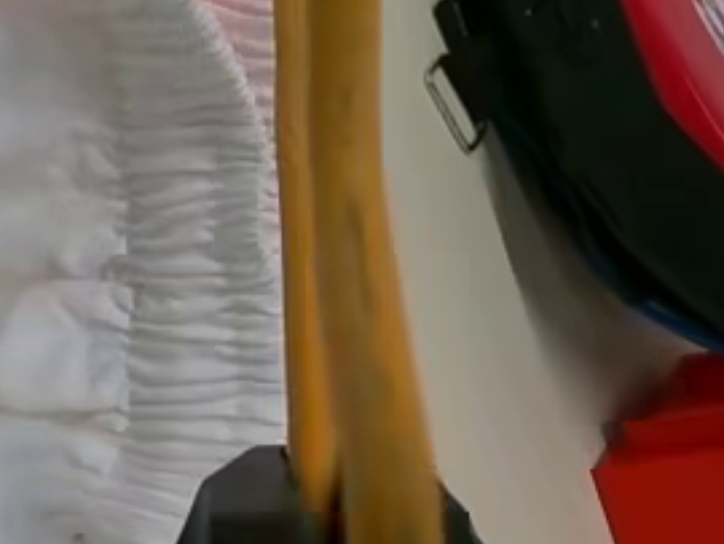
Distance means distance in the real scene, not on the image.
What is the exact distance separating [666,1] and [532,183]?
9.5cm

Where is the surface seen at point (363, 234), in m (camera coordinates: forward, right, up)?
(0.060, 0.000, 0.002)

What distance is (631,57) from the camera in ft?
1.247

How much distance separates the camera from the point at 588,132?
39.0 centimetres

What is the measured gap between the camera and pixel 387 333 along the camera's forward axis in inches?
2.44

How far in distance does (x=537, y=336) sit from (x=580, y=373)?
4.1cm

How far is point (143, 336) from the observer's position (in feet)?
0.419

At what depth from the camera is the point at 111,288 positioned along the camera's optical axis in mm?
130

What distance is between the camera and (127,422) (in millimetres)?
128

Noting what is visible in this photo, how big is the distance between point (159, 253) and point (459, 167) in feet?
0.992

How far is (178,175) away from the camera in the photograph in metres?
0.125

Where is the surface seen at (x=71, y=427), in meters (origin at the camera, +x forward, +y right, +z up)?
(0.130, -0.036, -0.020)

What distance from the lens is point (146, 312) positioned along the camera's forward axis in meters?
0.128

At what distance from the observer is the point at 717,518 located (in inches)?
17.00

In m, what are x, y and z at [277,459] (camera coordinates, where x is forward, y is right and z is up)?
(0.079, -0.006, -0.014)
